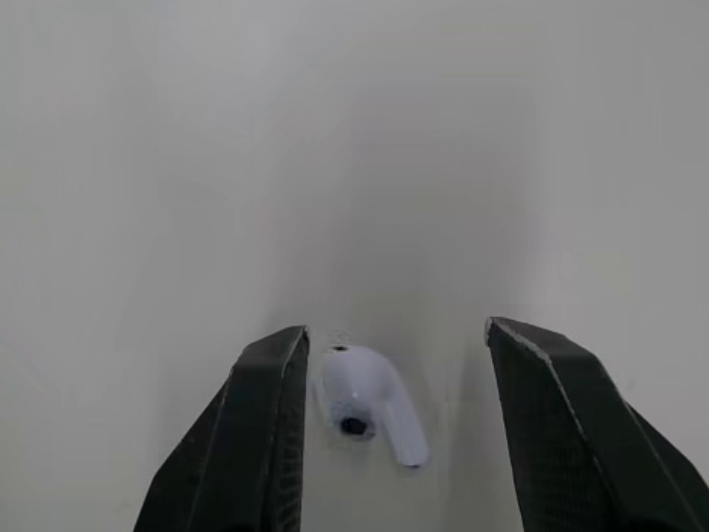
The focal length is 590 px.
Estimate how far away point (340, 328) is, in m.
0.111
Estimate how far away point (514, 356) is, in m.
0.088
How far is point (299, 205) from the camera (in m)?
0.113
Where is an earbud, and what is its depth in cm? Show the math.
Position in the image: (362, 390)
Endpoints: (332, 425), (407, 393)
Apparent size = √((407 − 332)² + (425 − 393)²) = 82 px
Actual size ≈ 1.5 cm
Depth = focal length × actual size / apparent size = 590 × 1.5 / 82 = 10.8 cm
